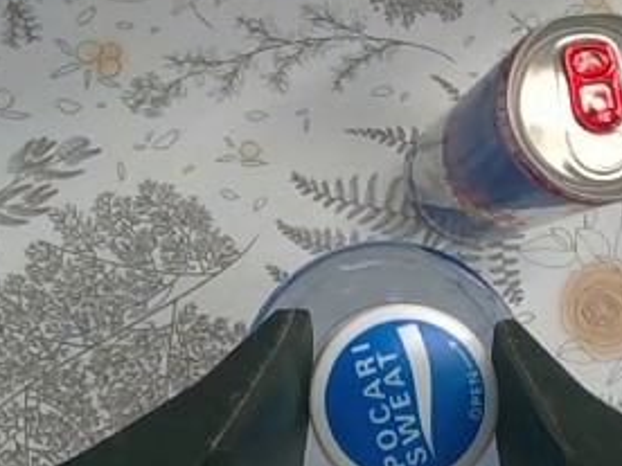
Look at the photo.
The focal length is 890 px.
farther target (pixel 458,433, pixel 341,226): pixel 341,226
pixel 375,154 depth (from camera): 357 millimeters
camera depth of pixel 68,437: 336 millimeters
